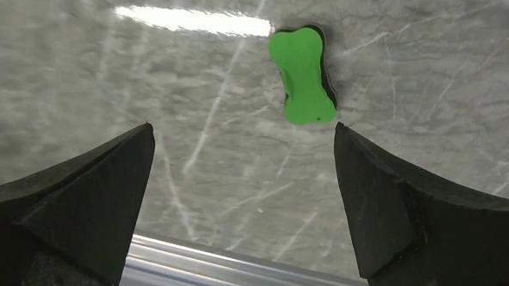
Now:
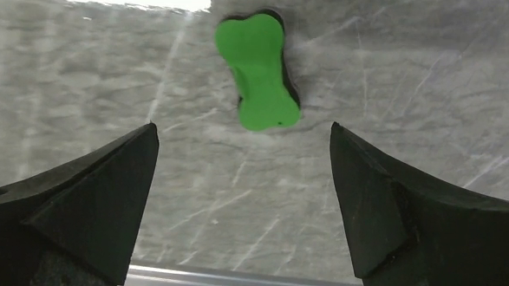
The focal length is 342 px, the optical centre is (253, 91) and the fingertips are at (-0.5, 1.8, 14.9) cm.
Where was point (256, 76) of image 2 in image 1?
[299, 78]
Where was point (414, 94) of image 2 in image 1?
[439, 101]
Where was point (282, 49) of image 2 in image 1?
[322, 57]
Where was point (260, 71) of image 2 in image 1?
[303, 74]
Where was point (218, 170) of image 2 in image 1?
[265, 161]
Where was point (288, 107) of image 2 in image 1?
[325, 106]
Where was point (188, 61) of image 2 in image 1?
[246, 65]
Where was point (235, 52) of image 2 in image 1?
[283, 58]
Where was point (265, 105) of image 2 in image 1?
[307, 103]
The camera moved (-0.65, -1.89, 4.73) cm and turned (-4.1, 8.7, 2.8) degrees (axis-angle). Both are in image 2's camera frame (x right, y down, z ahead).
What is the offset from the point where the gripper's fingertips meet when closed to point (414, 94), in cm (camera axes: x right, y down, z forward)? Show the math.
Same point in image 1: (439, 101)
Lens distortion: small
Corrected for the turn = (439, 101) rotated by (4.1, -8.7, -2.8) degrees = (376, 69)
Disparity in x = 376 - 414 = -38 px
Pixels from centre = 376 - 253 = 123 px
Depth = (focal length * move right - pixels from centre * move ahead) / disparity = (342 * (-0.65) - 123 * 4.73) / (-38) = (-222.3 - 581.79) / (-38) = -804.09 / (-38) = 21.2 cm
Right of the camera = (x - centre x) * depth / focal length = (414 - 253) * 21.2 / 342 = 10.0 cm
Down from the camera = (y - centre y) * depth / focal length = (94 - 91) * 21.2 / 342 = 0.2 cm
Offset = (right, down, depth) - fingertips = (10.0, 0.2, 21.2) - (-0.5, 1.8, 14.9) = (10.5, -1.6, 6.3) cm
Would the fingertips close on that exact spot? no
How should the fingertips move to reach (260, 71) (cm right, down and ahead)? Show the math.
Same point in image 1: (303, 74)
Lens distortion: small
Corrected for the turn = (303, 74) rotated by (4.1, -8.7, -2.8) degrees = (249, 48)
Disparity in y = 48 - 71 = -23 px
Pixels from centre = 48 - 91 = -43 px
Depth = (focal length * move down - pixels from centre * move ahead) / disparity = (342 * (-1.89) - (-43) * 4.73) / (-23) = (-646.38 - (-203.39)) / (-23) = -442.99 / (-23) = 19.3 cm
Right of the camera = (x - centre x) * depth / focal length = (260 - 253) * 19.3 / 342 = 0.4 cm
Down from the camera = (y - centre y) * depth / focal length = (71 - 91) * 19.3 / 342 = -1.1 cm
Offset = (right, down, depth) - fingertips = (0.4, -1.1, 19.3) - (-0.5, 1.8, 14.9) = (0.9, -2.9, 4.4) cm
Would the fingertips close on that exact spot? no
